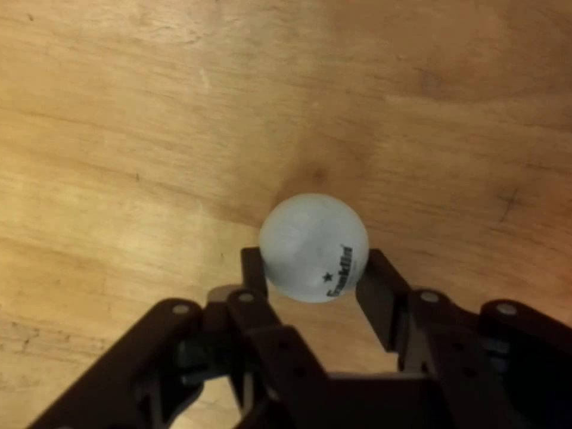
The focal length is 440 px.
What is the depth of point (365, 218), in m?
0.21
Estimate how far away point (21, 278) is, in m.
0.23
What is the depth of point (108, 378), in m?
0.09
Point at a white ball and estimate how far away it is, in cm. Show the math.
Position in the image: (308, 238)
Edge pixels: (260, 248), (369, 248)
Span in pixels = 369 - 260 = 109 px
True span: about 4.0 cm
Distance = focal length * true span / span in pixels = 440 * 4.0 / 109 = 16.1 cm
